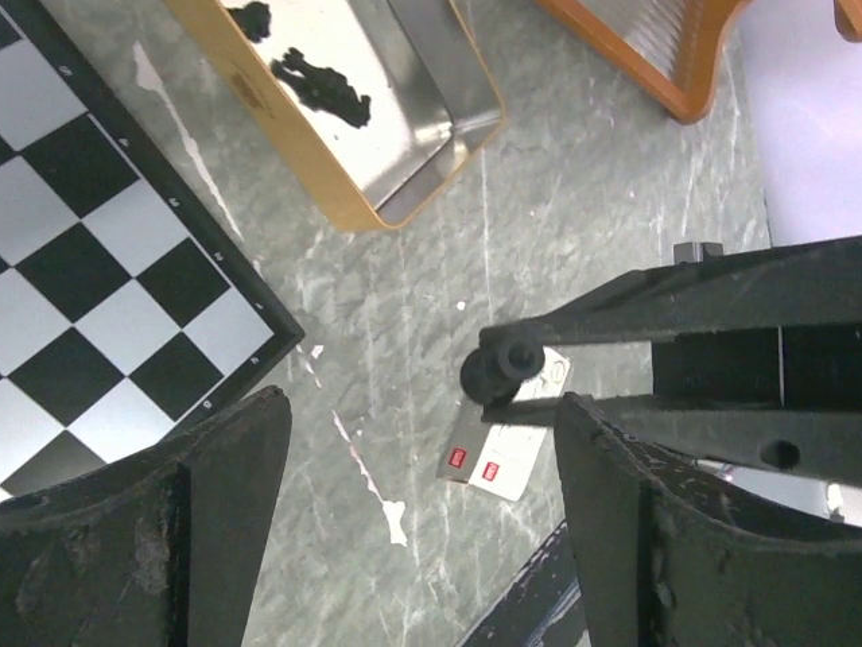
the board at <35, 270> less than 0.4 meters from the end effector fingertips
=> yes
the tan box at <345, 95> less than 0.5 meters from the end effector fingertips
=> yes
